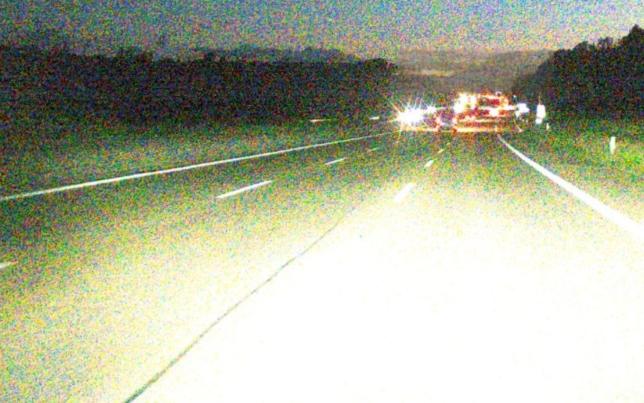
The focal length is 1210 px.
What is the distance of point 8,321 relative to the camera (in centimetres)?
953

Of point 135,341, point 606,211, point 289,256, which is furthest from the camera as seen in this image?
point 606,211

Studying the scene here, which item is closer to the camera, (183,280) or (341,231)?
(183,280)

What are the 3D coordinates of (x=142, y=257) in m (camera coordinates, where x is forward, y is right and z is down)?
(13.91, -1.96, 0.58)

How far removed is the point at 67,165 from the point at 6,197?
22.7ft

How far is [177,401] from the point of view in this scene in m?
6.74

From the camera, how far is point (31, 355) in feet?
26.8

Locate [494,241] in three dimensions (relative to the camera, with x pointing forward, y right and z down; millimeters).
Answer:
(15564, 2220, 505)

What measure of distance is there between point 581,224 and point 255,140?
3850 cm

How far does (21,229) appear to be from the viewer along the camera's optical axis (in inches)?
682

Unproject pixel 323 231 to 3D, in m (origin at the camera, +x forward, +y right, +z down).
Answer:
(16.88, 0.03, 0.39)

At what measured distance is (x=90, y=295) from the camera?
35.9 ft

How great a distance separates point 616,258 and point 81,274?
19.2 ft

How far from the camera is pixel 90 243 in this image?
50.7 ft

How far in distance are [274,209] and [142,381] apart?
1401cm

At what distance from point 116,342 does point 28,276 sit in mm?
3921

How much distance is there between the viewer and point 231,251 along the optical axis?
14.5m

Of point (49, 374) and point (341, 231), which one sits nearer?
point (49, 374)

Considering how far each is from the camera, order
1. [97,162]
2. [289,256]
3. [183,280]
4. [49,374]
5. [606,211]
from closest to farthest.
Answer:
1. [49,374]
2. [183,280]
3. [289,256]
4. [606,211]
5. [97,162]

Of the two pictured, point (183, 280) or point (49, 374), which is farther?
point (183, 280)

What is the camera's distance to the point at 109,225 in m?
17.7

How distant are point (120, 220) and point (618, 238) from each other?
24.2 feet

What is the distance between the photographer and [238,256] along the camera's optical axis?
13.9 metres
